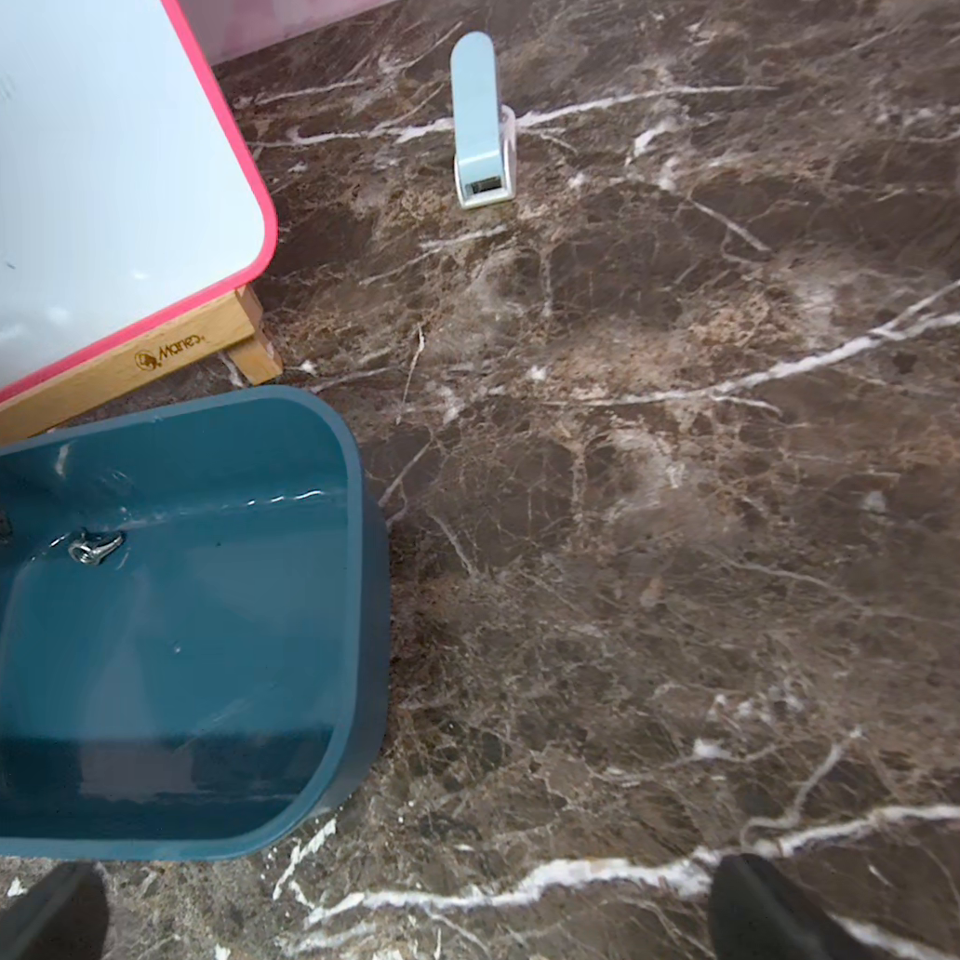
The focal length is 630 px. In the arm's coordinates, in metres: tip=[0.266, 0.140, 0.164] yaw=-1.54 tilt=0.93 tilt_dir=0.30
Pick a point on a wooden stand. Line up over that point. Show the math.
Wooden stand: pixel (220, 325)
Where the gripper would land: (540, 869)
Offset right in the image ≈ -0.120 m
Offset up in the image ≈ 0.215 m
Image right, in the arm's axes = (cos(yaw), sin(yaw)) = (cos(-1.54), sin(-1.54)) = (0.031, -1.000)
Image up, in the arm's axes = (-sin(yaw), cos(yaw)) = (1.000, 0.031)
Move = offset right × image right + offset up × image up = -0.120 × (0.031, -1.000) + 0.215 × (1.000, 0.031) = (0.211, 0.127) m
Goal = tip + move = (0.266, 0.140) + (0.211, 0.127) = (0.477, 0.267) m
Distance to move = √(0.211² + 0.127²) = 0.246 m
Lined up before the move (within 0.02 m)? 0.246 ≥ 0.02, so no
